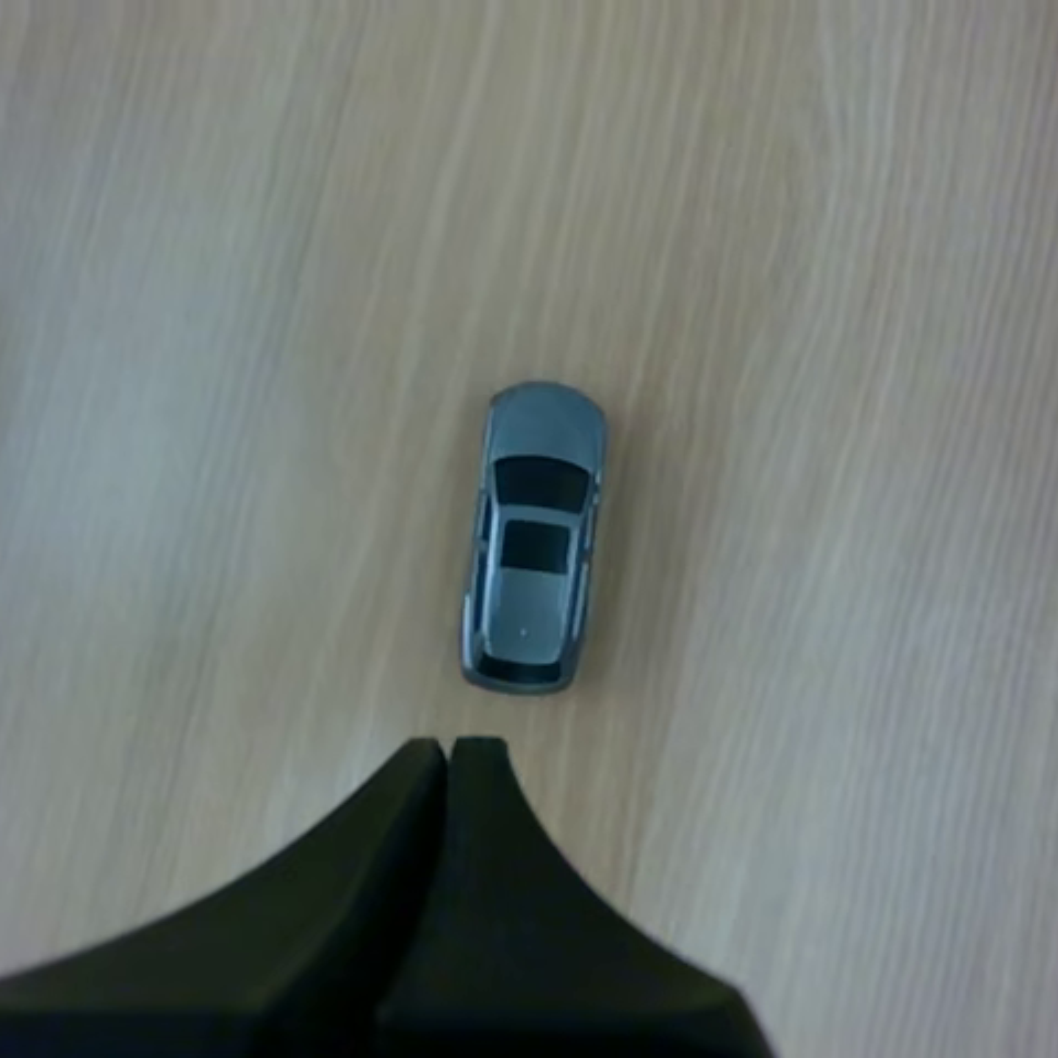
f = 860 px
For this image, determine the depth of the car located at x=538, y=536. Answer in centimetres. About 17.8 cm.
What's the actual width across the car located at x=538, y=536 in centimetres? That'd be about 2.5 cm.
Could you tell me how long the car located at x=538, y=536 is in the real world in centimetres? Estimated 6.7 cm.
